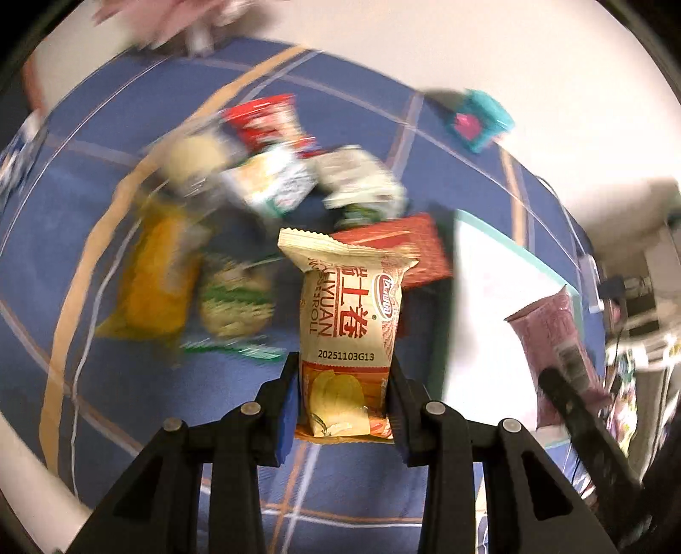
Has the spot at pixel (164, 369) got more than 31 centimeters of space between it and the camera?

no

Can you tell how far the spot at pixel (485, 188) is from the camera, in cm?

Maybe 30.5 centimeters.

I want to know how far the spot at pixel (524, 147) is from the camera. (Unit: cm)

36.0 centimeters or so.

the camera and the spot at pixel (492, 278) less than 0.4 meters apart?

yes

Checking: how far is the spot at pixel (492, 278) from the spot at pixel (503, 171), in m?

Roughly 0.233 meters.

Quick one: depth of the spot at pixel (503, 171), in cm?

Looks like 34.4 centimeters.

